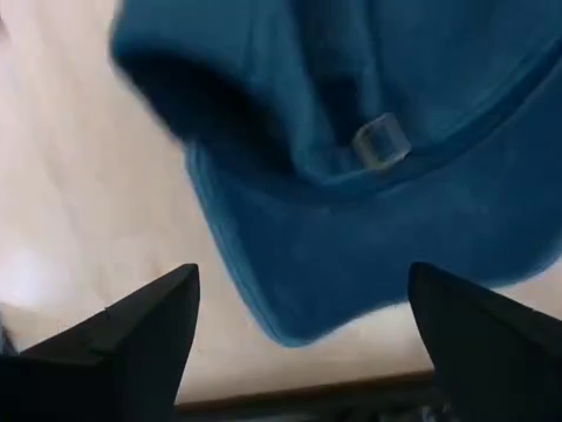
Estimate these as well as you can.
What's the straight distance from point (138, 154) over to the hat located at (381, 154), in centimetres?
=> About 12.8 centimetres, straight-line.
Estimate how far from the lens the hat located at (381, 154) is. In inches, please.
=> Around 7.2 inches.
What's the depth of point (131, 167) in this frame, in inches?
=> Approximately 8.2 inches.
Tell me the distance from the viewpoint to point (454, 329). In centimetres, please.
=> Estimated at 8.4 centimetres.
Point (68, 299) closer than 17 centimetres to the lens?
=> No.
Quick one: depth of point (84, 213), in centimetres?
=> Estimated at 22.2 centimetres.
